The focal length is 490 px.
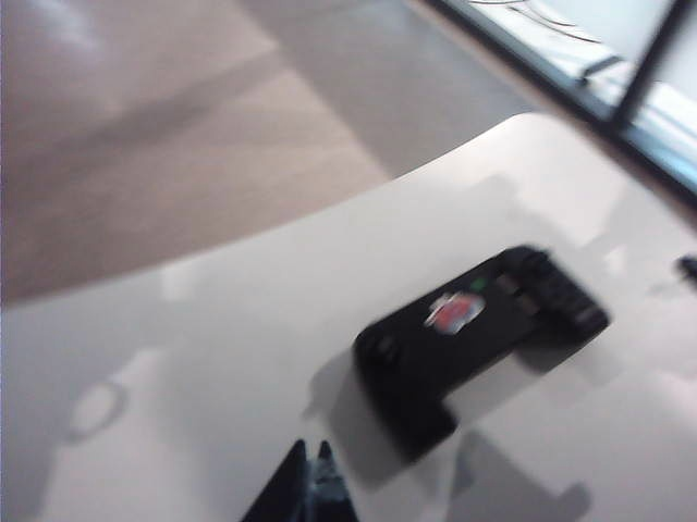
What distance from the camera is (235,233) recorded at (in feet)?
4.580

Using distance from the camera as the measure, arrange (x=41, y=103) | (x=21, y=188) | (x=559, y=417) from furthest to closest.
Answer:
(x=41, y=103) → (x=21, y=188) → (x=559, y=417)

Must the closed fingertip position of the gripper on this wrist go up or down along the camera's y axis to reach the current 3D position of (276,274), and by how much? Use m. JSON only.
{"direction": "up", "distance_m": 0.026}

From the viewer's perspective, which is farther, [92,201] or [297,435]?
[92,201]

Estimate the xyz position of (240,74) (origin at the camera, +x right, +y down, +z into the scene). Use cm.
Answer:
(-42.9, -68.5, 180.7)

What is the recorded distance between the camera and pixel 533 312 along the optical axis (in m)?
0.440

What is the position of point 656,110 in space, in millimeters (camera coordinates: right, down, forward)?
(917, -468, 1527)

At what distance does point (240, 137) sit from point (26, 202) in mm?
644

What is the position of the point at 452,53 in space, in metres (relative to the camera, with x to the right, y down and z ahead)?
(0.370, -0.818, 1.943)

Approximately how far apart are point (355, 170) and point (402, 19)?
35.55 inches

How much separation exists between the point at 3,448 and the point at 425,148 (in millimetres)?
1444

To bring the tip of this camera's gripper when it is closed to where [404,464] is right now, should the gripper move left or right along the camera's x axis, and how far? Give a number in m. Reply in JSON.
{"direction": "right", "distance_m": 0.046}

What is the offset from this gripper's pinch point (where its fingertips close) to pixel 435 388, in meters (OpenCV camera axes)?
(0.070, 0.063, 0.298)

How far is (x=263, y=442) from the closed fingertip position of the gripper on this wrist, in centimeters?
32.3

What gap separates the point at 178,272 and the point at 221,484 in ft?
0.666

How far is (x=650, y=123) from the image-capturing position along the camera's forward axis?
1492 millimetres

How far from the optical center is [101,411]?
401mm

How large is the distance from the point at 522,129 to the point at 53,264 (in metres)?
1.236

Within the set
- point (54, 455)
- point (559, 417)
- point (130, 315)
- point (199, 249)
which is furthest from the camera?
point (199, 249)

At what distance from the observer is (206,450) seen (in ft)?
1.273

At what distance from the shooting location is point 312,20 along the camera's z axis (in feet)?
6.655

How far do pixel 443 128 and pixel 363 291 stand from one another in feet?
4.402

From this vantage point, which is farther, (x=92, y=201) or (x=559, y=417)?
(x=92, y=201)

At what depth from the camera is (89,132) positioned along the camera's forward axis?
160.3cm

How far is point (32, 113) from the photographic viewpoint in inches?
64.54

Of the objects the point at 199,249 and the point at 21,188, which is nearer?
the point at 199,249

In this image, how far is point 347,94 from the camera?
1.773 m
